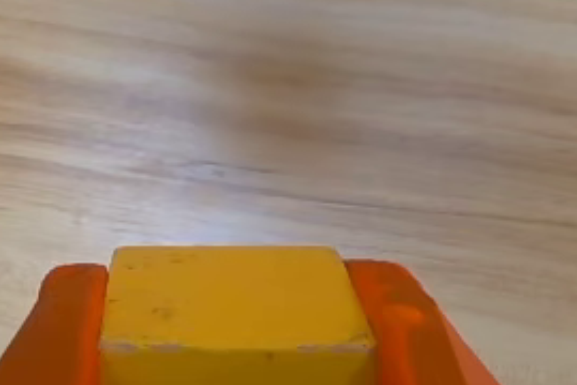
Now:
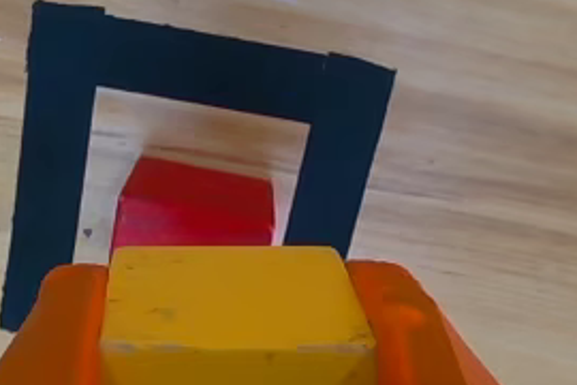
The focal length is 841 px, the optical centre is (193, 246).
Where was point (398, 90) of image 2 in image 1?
out of view
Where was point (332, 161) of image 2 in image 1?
out of view
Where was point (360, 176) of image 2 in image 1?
out of view
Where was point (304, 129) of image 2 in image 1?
out of view
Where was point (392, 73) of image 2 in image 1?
out of view
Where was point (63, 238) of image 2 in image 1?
out of view
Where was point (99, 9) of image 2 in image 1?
out of view
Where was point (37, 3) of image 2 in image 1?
out of view
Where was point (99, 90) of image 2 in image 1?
out of view
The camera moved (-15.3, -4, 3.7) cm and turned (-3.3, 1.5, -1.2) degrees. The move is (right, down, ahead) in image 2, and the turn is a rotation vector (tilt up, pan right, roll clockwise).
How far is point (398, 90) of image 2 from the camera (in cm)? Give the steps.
Match in image 1: out of view, so can't triangulate
Estimated depth ≈ 23.5 cm
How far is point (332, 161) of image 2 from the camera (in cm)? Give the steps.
Match in image 1: out of view, so can't triangulate
Estimated depth ≈ 24.3 cm
